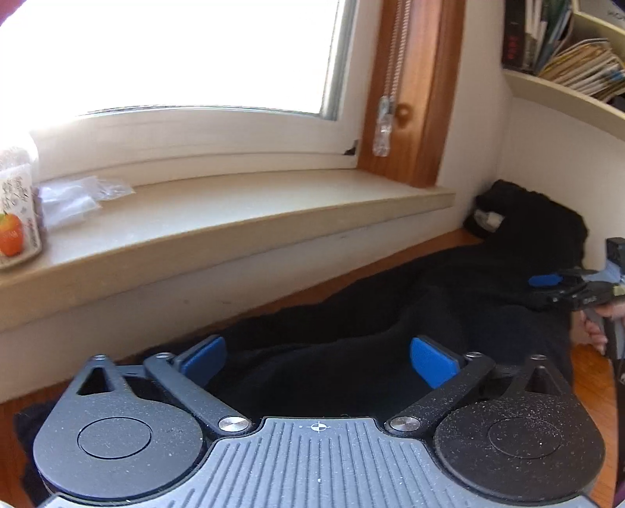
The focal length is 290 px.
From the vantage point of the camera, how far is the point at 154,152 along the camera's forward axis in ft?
0.742

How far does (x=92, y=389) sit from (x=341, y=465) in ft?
0.274

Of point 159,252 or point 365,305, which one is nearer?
point 159,252

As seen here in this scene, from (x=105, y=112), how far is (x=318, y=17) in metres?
0.304

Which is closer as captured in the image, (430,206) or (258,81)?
(258,81)

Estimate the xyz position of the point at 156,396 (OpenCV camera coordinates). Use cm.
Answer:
(-5.5, 4.4, 8.0)

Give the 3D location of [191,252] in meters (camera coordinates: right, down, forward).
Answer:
(-0.076, -0.008, 0.160)

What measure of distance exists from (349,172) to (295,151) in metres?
0.092

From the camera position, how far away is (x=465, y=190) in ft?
1.988

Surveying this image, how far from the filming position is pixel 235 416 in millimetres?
63

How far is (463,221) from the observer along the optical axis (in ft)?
2.242

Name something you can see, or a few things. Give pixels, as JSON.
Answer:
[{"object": "black garment", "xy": [449, 313]}]

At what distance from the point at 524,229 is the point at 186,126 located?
0.714 metres

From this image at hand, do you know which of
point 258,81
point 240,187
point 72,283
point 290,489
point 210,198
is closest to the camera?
point 290,489

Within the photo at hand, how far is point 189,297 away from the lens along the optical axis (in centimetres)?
21.5

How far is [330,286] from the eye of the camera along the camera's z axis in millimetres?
342

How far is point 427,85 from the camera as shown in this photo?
1.097ft

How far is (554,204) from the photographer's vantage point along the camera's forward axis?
2.060 ft
